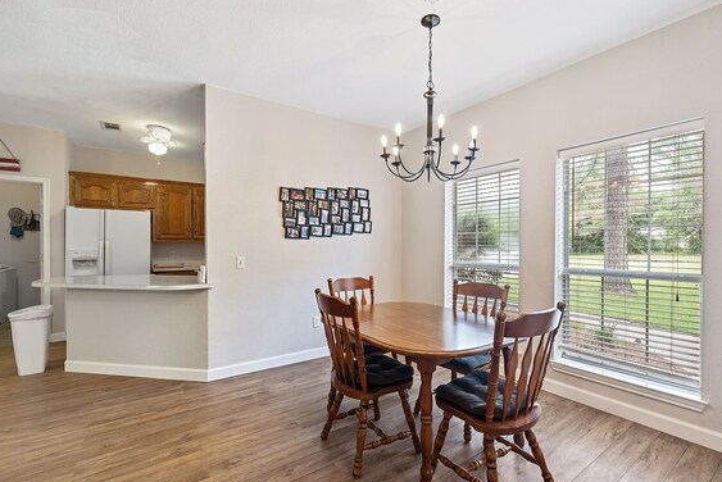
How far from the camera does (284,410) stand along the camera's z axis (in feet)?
8.42

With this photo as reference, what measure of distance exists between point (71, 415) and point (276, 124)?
9.93 feet

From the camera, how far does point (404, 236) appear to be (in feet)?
14.6

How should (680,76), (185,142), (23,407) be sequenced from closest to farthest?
1. (680,76)
2. (23,407)
3. (185,142)

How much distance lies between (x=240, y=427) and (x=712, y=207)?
11.3 feet

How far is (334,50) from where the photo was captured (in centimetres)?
259

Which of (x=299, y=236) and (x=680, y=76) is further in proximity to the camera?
(x=299, y=236)

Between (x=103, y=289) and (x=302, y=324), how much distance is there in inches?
74.3

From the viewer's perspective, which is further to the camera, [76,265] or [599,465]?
[76,265]

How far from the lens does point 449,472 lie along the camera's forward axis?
72.3 inches

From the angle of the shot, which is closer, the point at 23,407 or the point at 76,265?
the point at 23,407

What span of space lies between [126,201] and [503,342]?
5.53 meters

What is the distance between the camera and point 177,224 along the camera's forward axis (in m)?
5.36

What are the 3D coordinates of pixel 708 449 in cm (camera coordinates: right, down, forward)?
(217, 130, 195)

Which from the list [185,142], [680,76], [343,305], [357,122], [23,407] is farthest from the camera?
[185,142]

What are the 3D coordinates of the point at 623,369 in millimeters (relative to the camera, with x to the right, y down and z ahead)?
(2003, 984, 2415)

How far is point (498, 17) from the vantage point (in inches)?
85.5

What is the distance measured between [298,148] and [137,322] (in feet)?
7.85

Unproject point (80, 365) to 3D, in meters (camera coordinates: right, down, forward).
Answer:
(-2.79, 1.25, 3.35)

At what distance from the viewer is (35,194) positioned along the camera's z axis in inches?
225

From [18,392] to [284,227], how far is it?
8.73 ft

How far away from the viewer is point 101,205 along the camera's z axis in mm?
4830

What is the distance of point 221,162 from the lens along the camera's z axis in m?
3.24
